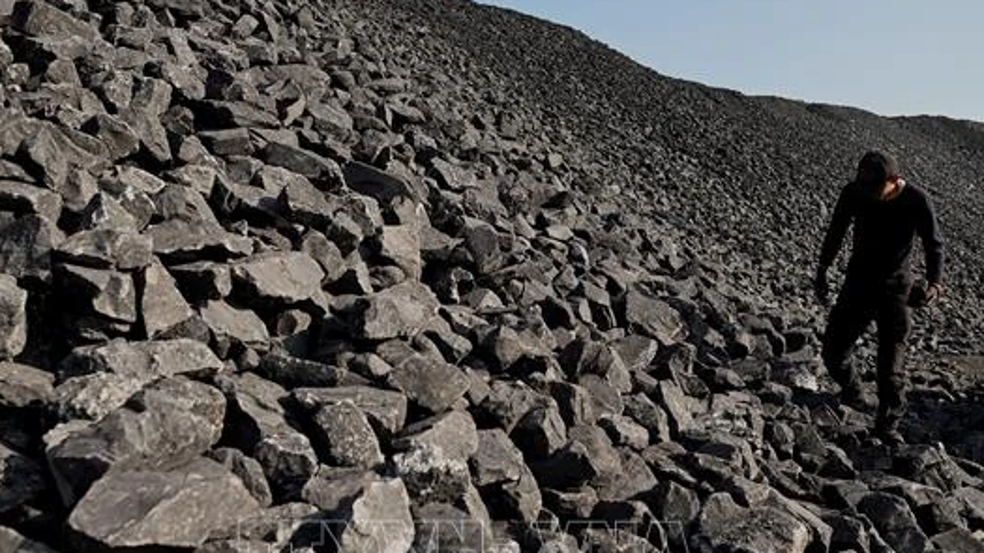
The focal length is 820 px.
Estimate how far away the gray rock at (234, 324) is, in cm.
432.0
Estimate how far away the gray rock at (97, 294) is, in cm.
378.3
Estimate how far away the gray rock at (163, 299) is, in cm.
401.6
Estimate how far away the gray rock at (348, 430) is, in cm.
365.4
